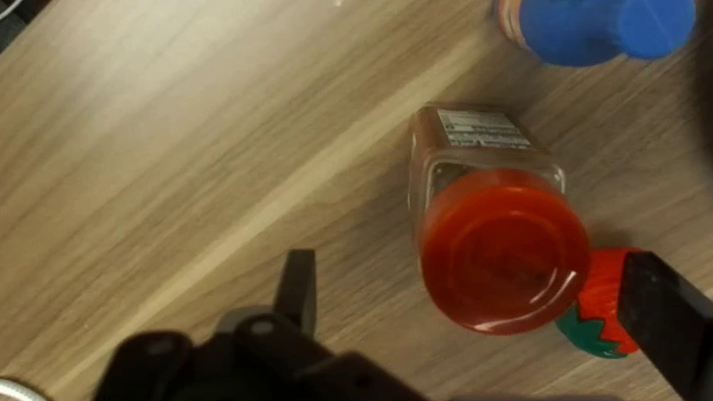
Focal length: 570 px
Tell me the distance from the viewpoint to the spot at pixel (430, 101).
24.0cm, roughly.

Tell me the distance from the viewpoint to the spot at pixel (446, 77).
23.6cm, roughly.

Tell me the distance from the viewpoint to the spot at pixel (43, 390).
30.9cm, roughly.

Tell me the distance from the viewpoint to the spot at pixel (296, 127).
24.8cm, roughly.

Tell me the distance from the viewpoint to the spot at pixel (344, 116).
24.5cm, roughly.

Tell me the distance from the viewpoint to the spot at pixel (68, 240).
27.4cm, roughly.

